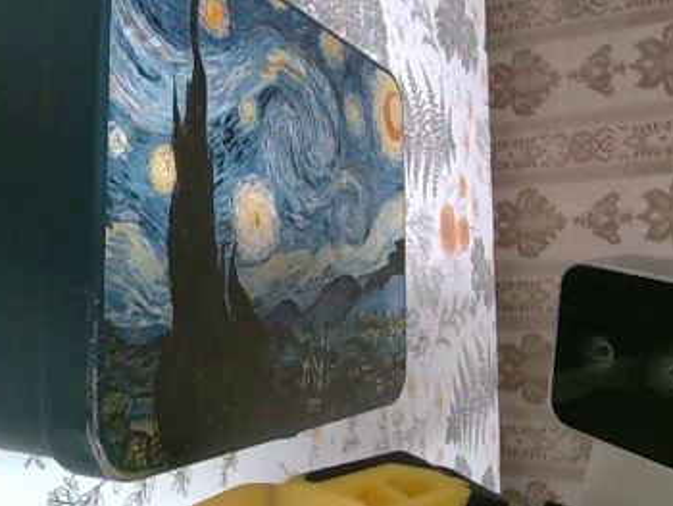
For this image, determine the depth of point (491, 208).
27.9 inches
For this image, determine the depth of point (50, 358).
5.9 inches
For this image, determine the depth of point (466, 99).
25.8 inches
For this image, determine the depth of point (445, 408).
22.6 inches
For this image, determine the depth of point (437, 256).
22.5 inches
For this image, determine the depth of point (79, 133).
6.0 inches
